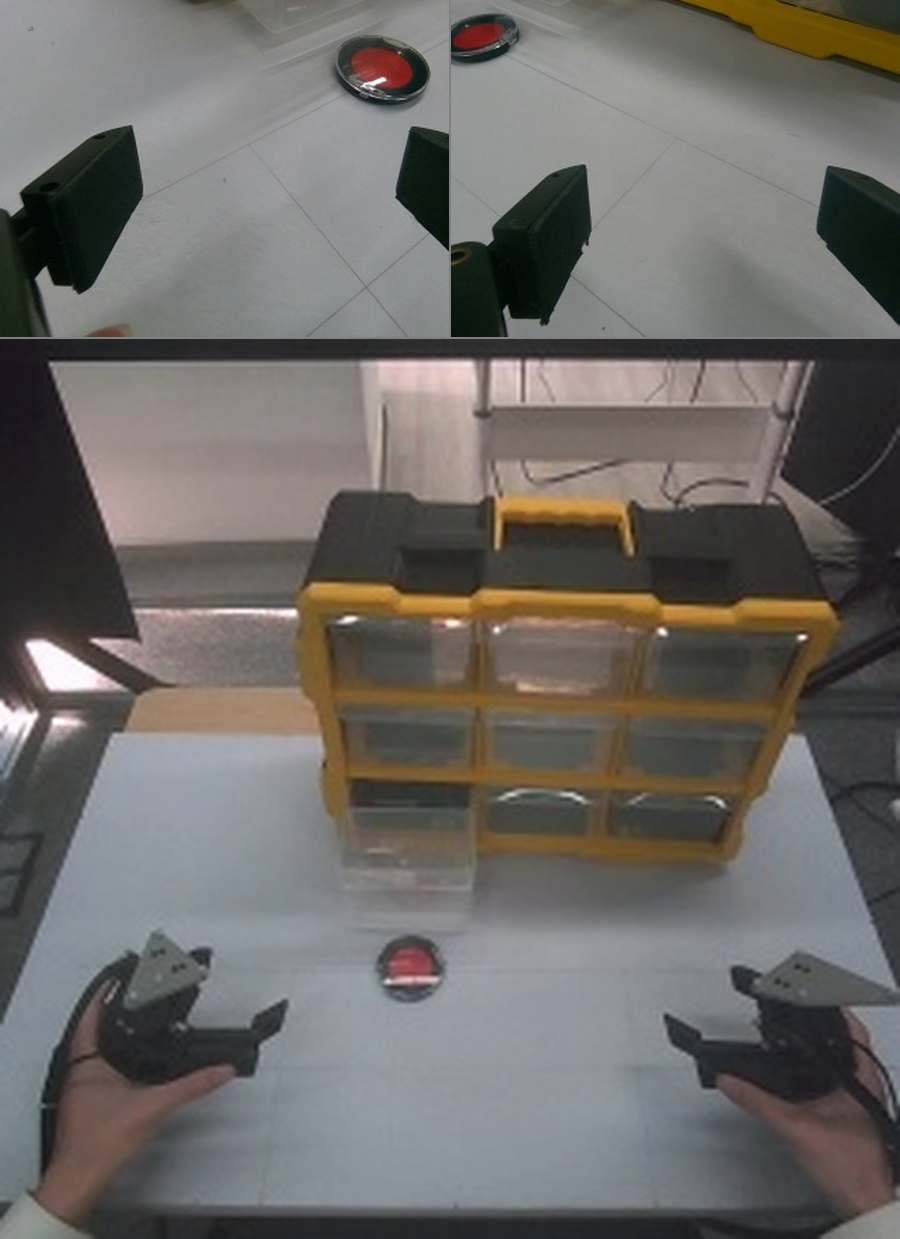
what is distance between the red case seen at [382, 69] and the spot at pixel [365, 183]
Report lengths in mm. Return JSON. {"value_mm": 88}
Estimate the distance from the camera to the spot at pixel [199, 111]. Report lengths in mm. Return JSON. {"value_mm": 188}
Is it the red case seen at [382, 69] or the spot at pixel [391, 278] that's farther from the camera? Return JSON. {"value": "red case seen at [382, 69]"}
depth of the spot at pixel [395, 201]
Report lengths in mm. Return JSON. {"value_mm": 151}
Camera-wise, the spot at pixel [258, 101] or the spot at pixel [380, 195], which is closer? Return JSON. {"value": "spot at pixel [380, 195]"}
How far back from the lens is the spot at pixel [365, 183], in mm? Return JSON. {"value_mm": 157}
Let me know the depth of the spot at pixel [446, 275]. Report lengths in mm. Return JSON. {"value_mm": 131}
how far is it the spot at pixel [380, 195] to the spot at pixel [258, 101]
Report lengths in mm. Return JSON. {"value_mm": 90}
